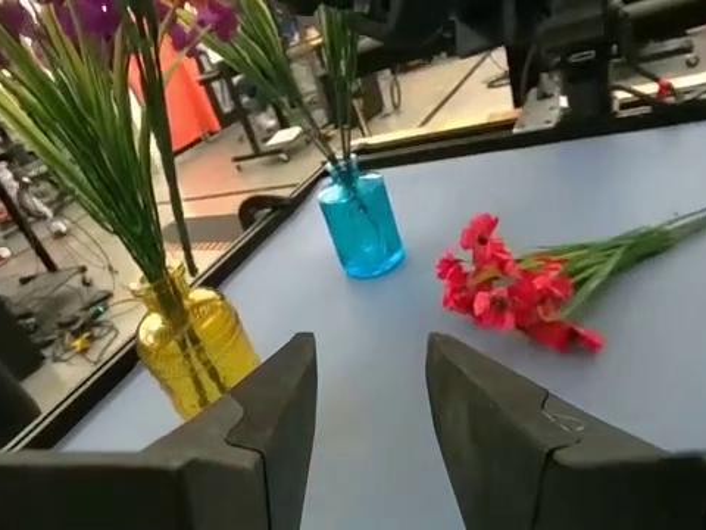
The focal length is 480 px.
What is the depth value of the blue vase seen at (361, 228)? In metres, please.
0.43 m
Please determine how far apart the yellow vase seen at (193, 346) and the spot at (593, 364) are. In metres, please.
0.24 m
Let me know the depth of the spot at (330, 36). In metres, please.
0.36 m
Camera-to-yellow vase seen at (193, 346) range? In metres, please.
0.28 m
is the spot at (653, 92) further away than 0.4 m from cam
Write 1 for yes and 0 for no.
1
